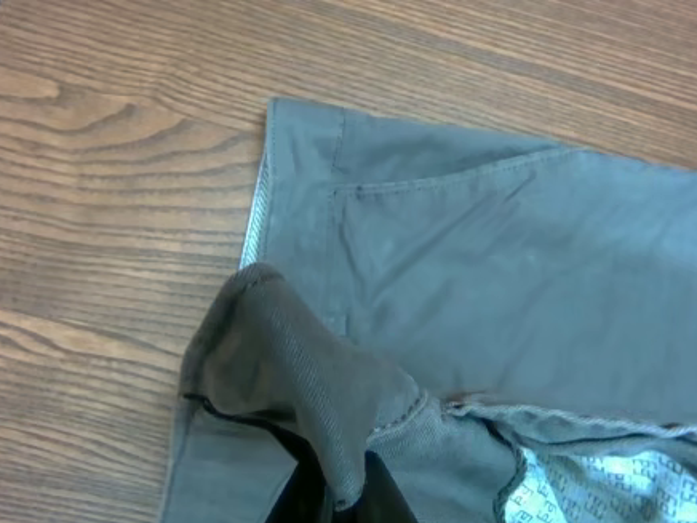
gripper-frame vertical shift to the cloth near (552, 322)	2.9 inches down.
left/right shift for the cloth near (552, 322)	4.7 inches to the right.
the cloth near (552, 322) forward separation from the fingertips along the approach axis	7.3 inches.
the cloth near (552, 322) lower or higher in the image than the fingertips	Higher.
